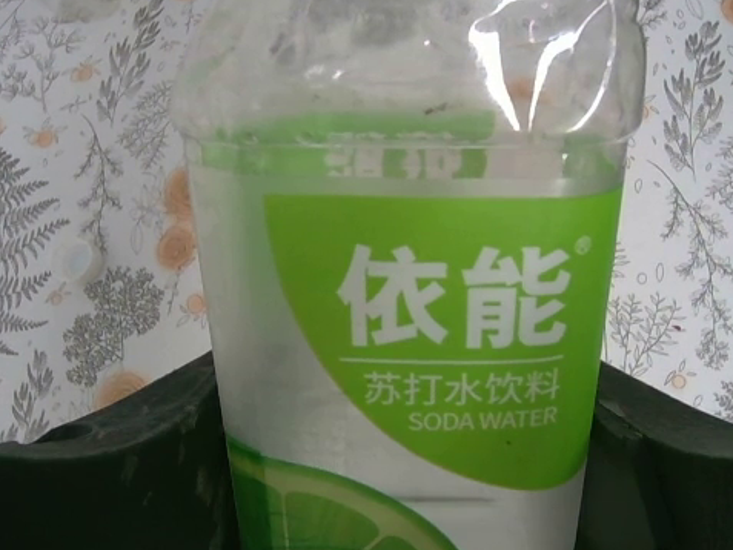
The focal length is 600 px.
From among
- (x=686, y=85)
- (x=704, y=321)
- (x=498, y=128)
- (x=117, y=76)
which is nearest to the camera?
(x=498, y=128)

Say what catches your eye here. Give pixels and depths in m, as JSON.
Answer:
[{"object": "green-labelled bottle", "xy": [406, 306], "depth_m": 0.065}]

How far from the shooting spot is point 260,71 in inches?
2.56

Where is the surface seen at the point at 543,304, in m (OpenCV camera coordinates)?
(0.019, 0.003, 0.066)

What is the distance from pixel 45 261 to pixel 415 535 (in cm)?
42.8

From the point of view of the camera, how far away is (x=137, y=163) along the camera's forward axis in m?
0.437

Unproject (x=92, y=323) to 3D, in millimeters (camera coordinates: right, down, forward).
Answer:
(-184, 32, 416)

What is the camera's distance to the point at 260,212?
0.066 metres

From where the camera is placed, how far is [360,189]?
62mm

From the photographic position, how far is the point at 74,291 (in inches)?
16.69

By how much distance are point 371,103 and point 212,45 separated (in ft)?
0.076

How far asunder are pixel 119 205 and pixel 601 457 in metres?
0.416

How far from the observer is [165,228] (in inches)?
16.59

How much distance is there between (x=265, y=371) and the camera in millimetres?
73

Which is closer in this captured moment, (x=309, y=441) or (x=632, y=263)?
(x=309, y=441)

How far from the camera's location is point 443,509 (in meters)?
0.073

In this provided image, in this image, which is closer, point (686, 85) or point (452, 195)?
point (452, 195)

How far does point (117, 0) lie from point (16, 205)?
176mm
